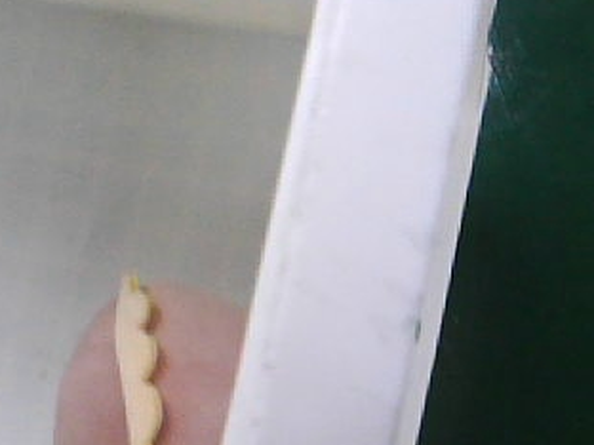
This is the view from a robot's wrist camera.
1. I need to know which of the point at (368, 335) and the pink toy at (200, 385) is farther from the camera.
The pink toy at (200, 385) is farther.
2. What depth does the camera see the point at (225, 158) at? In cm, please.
It's 33.0 cm away.
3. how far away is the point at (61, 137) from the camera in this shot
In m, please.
Somewhere near 0.341 m.
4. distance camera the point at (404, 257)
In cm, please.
Close to 9.3 cm.
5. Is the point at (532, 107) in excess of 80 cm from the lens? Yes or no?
no
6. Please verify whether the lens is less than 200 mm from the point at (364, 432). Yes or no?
yes
